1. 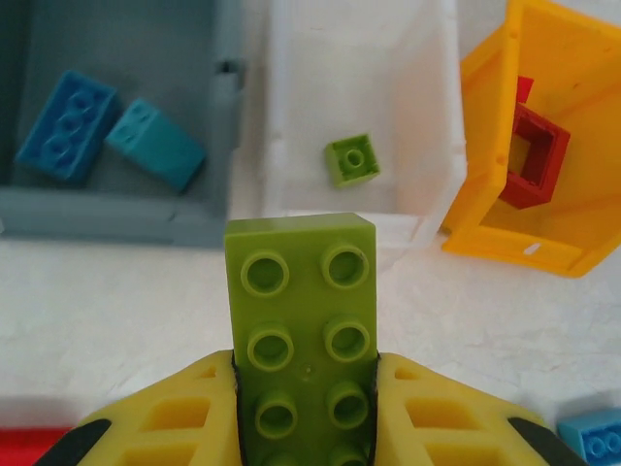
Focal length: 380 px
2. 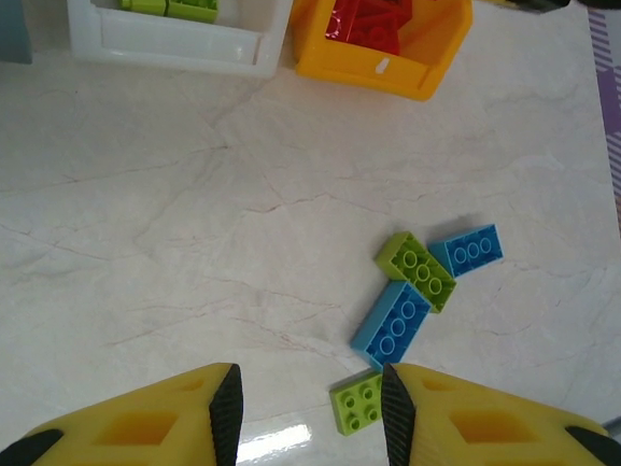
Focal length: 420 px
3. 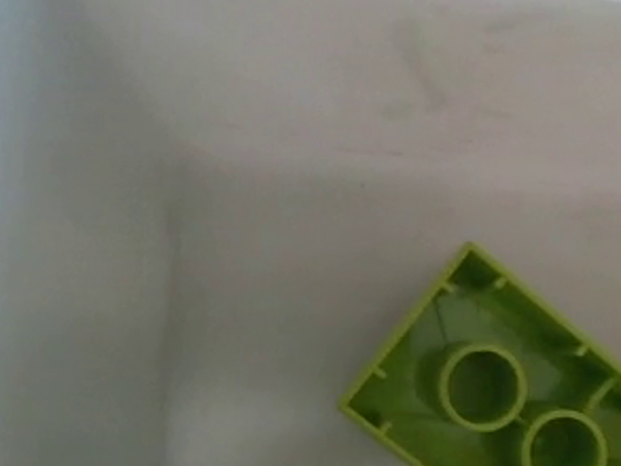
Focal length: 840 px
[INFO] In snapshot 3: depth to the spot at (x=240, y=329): 0.14 m
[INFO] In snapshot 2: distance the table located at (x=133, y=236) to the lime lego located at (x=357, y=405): 0.19 m
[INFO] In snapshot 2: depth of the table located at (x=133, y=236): 0.26 m
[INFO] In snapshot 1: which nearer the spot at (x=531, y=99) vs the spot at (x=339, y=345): the spot at (x=339, y=345)
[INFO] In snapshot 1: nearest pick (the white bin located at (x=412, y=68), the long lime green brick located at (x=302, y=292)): the long lime green brick
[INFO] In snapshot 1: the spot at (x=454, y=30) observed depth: 0.24 m
